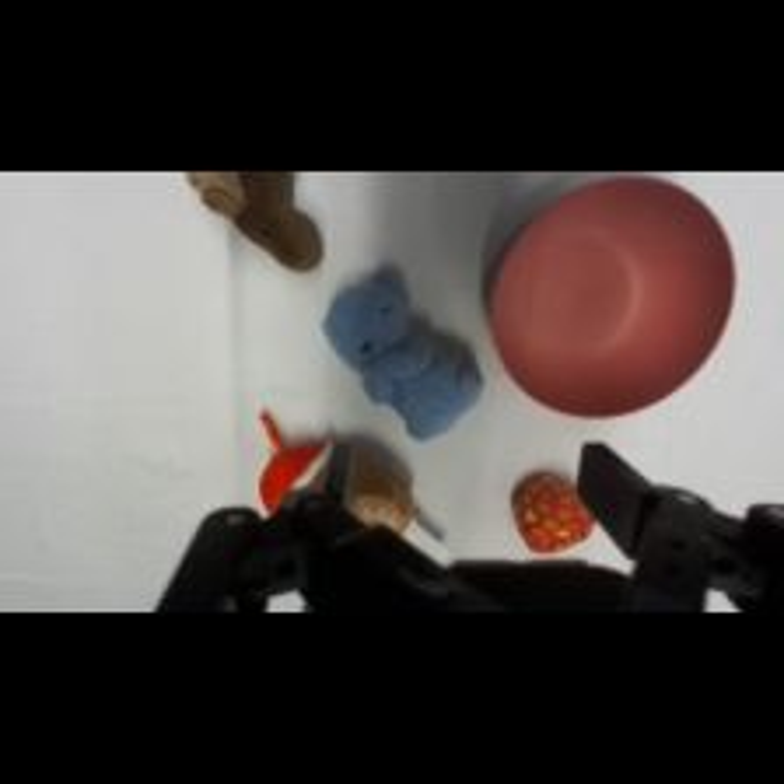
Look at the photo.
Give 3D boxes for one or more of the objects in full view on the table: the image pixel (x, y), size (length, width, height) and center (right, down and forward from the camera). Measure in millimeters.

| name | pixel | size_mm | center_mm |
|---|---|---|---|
| brown plush toy | [271, 218] | [80, 49, 50] | [-86, -131, 336] |
| blue teddy bear | [432, 390] | [142, 75, 65] | [11, -29, 356] |
| red bowl | [614, 295] | [169, 164, 60] | [167, -70, 344] |

